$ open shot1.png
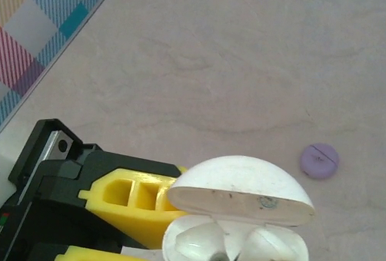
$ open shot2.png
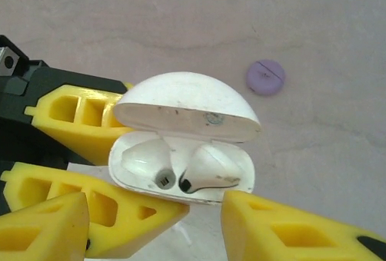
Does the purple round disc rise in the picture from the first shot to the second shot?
Yes
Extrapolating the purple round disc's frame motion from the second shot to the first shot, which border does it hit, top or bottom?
Bottom
